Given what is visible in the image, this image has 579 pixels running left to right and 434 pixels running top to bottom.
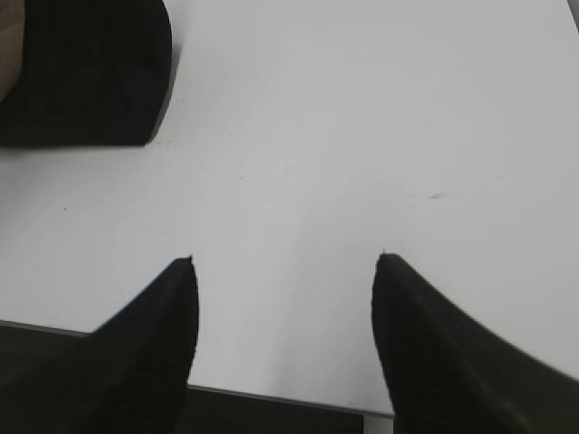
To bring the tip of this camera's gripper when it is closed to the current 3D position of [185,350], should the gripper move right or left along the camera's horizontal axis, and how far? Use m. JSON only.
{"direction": "left", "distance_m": 0.024}

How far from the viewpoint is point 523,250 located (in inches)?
14.18

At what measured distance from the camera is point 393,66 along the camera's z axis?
487 mm

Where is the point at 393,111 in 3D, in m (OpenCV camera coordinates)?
(0.102, -0.090, 0.448)

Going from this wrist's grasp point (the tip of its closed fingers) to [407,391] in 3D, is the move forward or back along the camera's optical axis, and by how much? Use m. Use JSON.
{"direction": "back", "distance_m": 0.025}

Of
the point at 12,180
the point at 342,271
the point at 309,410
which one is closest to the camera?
the point at 309,410

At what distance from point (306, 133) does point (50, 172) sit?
0.238 metres

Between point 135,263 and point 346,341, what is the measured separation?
6.89 inches

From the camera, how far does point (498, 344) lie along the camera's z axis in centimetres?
7.8

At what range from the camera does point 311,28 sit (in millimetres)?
525

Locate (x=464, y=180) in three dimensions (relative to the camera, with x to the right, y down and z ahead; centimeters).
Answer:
(15.5, -1.8, 39.9)

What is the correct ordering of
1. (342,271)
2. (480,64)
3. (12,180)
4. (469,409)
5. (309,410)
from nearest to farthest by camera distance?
(469,409), (309,410), (342,271), (12,180), (480,64)

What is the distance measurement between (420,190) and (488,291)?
101mm

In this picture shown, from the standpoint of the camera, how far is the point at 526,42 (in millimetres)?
508

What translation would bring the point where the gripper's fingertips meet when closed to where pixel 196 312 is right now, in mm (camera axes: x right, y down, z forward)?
(-24, 4, -4)

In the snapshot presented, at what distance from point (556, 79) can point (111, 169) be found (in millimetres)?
461

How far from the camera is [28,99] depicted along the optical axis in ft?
1.205

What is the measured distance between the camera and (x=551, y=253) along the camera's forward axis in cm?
35.8

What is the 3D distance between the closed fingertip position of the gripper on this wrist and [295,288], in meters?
0.224

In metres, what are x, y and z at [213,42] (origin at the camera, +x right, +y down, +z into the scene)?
(-0.089, -0.182, 0.511)

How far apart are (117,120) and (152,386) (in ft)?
1.131

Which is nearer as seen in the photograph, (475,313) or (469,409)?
(469,409)

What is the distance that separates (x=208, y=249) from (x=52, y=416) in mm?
306

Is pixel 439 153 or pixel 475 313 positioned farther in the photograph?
pixel 439 153

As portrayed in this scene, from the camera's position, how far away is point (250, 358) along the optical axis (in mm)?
312

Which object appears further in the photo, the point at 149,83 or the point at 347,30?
the point at 347,30

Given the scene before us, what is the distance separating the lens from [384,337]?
0.363 feet
